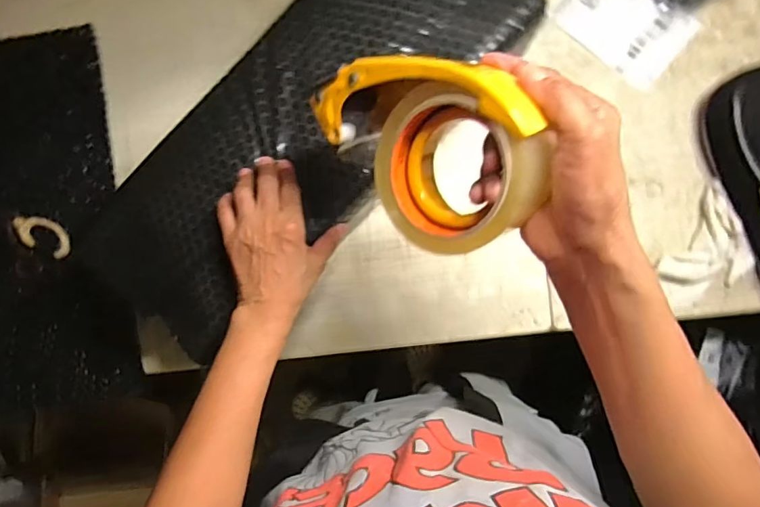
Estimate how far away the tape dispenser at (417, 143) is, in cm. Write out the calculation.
Edges: (318, 125), (548, 125)
Physical size ~ 14.8 cm
Apparent size = 548 - 318 = 230 px
Focal length ~ 470 px
Depth = focal length * physical size / apparent size = 470 * 14.8 / 230 = 30.2 cm
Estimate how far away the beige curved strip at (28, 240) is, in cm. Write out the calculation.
Edges: (10, 222), (71, 246)
Physical size ~ 8.2 cm
Apparent size = sqrt((71 - 10)**2 + (246 - 222)**2) = 66 px
Depth = focal length * physical size / apparent size = 470 * 8.2 / 66 = 58.4 cm
